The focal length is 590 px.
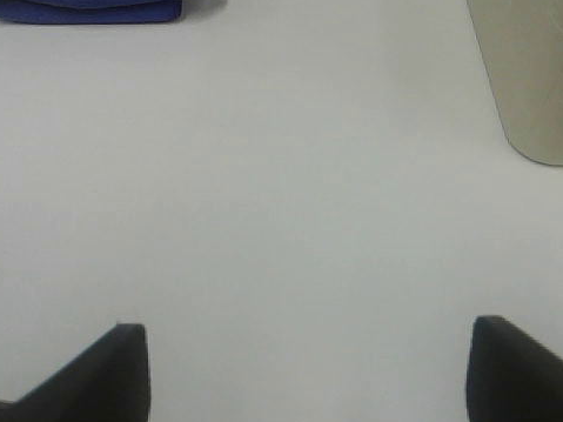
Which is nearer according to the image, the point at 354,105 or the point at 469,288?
the point at 469,288

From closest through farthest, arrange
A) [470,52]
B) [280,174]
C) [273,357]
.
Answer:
[273,357] → [280,174] → [470,52]

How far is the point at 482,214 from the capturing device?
40.1 cm

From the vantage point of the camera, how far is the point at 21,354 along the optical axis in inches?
13.53

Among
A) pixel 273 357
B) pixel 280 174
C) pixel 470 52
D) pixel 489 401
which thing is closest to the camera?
pixel 489 401

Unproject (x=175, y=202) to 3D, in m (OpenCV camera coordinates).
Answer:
(-0.072, -0.006, 0.402)

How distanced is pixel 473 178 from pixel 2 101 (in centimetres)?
35.0

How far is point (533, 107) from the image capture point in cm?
40.2

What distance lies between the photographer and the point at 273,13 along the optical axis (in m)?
0.512

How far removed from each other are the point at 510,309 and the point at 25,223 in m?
0.314

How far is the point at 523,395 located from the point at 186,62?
426 mm

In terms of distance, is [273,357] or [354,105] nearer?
[273,357]

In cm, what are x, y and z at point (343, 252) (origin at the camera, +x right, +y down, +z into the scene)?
(4.1, 2.7, 38.3)

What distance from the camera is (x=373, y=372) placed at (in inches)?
13.36

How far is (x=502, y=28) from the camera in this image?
440mm

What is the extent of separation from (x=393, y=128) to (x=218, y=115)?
0.133m

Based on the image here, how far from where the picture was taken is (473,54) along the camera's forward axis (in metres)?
0.489

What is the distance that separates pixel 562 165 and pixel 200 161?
263mm

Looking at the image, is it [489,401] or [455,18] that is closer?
[489,401]

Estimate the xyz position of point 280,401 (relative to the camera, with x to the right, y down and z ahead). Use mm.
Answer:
(-1, 106, 330)

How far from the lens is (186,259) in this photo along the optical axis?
1.242 ft

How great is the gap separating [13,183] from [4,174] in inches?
0.44

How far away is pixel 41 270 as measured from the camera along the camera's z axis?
373 mm
